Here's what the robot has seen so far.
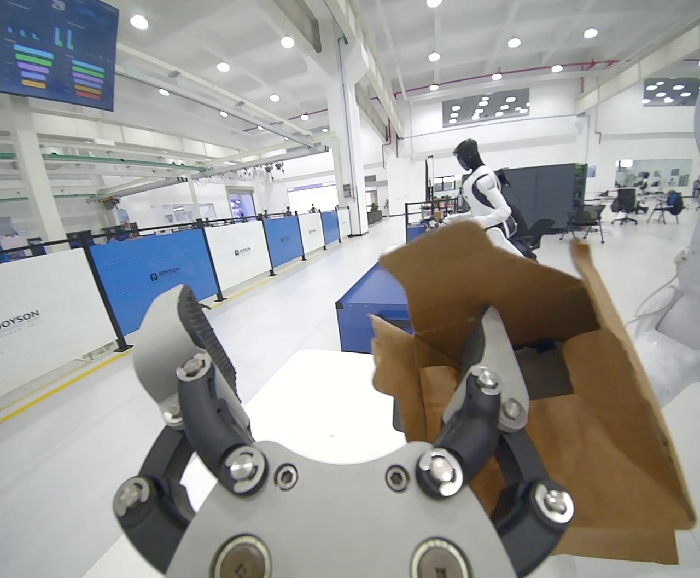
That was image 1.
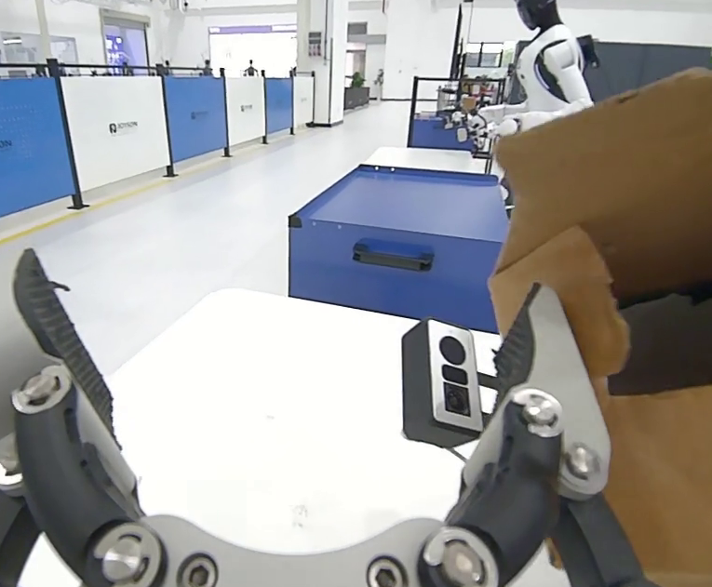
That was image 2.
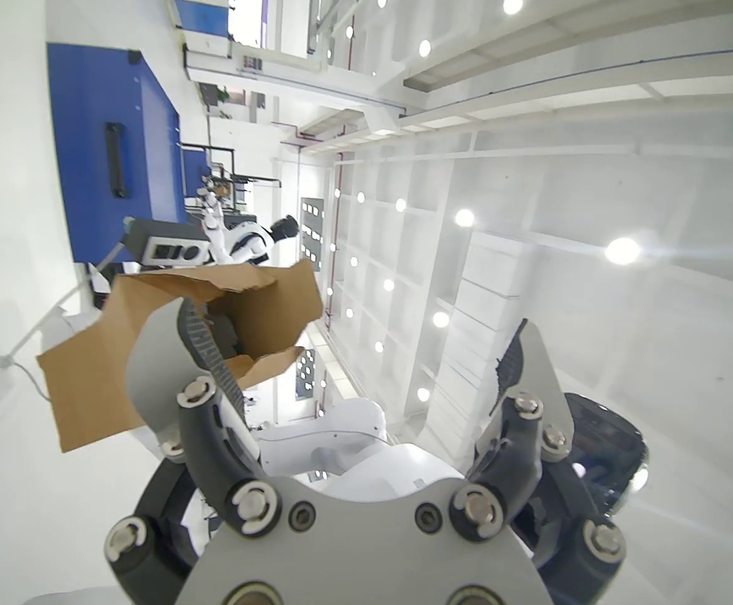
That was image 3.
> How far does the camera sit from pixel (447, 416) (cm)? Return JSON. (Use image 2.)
{"result_cm": 24}
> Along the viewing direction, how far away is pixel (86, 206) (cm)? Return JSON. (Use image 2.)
{"result_cm": 339}
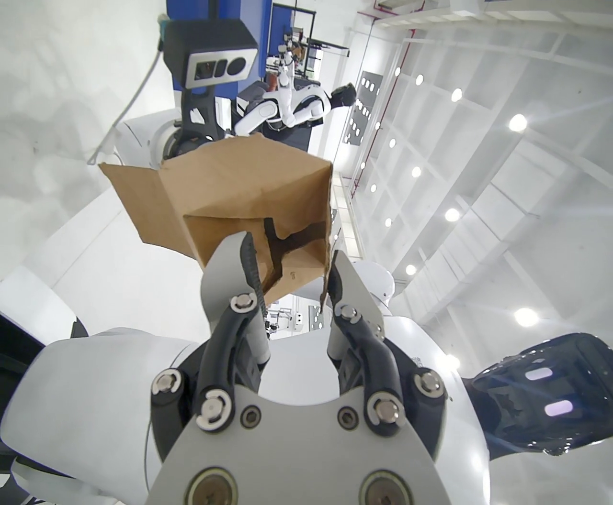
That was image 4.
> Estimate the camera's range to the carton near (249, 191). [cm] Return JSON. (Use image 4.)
{"result_cm": 11}
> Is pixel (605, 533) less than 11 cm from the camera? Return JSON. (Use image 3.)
{"result": true}
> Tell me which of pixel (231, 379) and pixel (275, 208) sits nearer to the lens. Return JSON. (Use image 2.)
{"result": "pixel (231, 379)"}
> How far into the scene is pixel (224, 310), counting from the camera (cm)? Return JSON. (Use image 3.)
{"result_cm": 22}
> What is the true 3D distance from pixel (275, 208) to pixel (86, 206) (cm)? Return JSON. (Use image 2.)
{"result_cm": 160}
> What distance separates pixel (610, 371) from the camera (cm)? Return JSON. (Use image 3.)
{"result_cm": 328}
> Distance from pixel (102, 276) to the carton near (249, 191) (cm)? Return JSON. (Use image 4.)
{"result_cm": 162}
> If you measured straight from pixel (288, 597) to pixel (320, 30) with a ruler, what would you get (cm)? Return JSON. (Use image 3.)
{"result_cm": 756}
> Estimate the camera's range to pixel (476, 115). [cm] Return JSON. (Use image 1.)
{"result_cm": 662}
